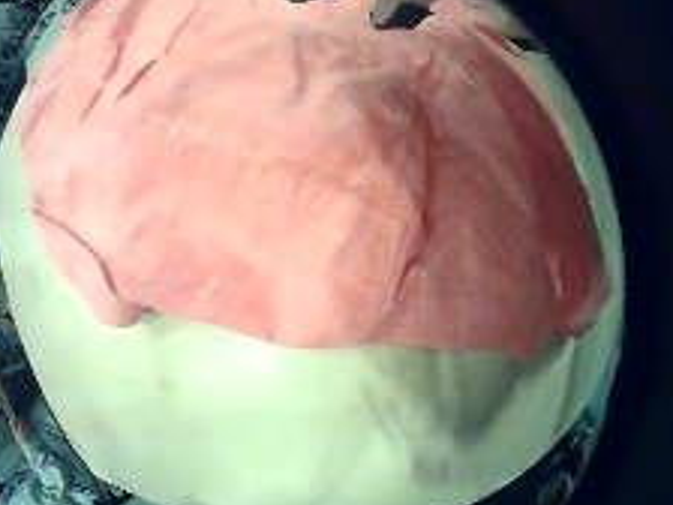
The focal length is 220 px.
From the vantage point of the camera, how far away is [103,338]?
101mm

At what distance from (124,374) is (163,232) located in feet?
0.439

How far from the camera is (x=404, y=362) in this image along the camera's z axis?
107 millimetres

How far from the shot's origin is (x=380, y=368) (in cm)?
10.6

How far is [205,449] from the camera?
0.346 ft

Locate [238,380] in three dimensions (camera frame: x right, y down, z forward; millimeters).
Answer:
(-49, 72, 105)

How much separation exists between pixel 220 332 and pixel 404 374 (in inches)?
3.82

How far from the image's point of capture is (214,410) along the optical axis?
105 millimetres

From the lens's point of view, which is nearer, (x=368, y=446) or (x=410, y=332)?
(x=410, y=332)

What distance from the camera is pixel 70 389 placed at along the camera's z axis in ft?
0.328

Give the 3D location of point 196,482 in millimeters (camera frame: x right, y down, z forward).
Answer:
(-94, 203, 106)

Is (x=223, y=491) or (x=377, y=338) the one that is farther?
(x=223, y=491)

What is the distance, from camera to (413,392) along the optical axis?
10.7cm

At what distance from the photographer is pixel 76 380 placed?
0.100 meters

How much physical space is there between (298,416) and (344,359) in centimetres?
4.4

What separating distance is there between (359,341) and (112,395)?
217 mm

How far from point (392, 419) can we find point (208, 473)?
0.150m

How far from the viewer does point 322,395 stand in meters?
0.106

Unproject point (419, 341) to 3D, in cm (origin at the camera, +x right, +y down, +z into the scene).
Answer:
(3.3, 3.1, 8.5)

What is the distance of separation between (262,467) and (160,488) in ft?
0.554

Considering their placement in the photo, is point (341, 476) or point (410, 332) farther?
point (341, 476)
